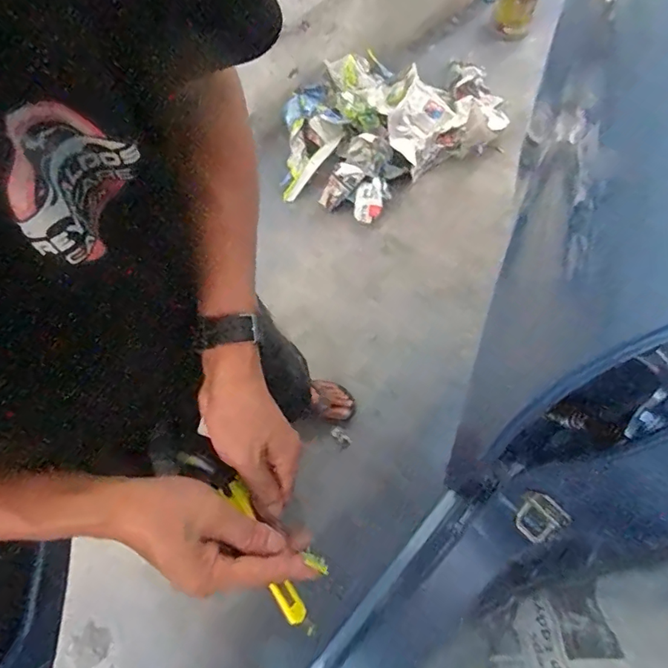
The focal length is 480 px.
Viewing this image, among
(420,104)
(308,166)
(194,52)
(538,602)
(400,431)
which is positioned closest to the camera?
(194,52)

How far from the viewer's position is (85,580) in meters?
1.154

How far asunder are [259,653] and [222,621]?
11.7 cm

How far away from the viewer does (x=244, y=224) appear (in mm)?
370

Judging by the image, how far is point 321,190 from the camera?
1556 millimetres

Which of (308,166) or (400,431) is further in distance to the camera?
(308,166)

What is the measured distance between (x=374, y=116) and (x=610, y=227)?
0.780 metres

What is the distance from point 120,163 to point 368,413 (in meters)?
1.061

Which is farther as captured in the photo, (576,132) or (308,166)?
(308,166)

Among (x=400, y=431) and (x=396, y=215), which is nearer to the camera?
(x=400, y=431)

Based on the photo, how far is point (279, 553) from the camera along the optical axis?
1.188 ft

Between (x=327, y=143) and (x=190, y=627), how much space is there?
4.624 ft

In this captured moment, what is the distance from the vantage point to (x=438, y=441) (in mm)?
1159

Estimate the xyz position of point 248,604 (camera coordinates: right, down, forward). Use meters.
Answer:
(-0.204, 0.645, 1.141)

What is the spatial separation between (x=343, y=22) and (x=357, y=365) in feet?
3.717

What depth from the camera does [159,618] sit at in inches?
44.34

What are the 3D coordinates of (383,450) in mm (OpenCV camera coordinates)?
(123, 287, 1180)

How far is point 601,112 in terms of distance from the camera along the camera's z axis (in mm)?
1186

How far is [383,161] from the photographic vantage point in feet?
5.054

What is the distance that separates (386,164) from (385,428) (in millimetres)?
858

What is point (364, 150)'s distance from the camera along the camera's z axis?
1552 mm

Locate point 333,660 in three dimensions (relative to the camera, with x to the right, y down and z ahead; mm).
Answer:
(-1, 498, 731)

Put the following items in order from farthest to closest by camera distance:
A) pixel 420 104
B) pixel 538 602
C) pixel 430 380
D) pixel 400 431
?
pixel 420 104
pixel 430 380
pixel 400 431
pixel 538 602
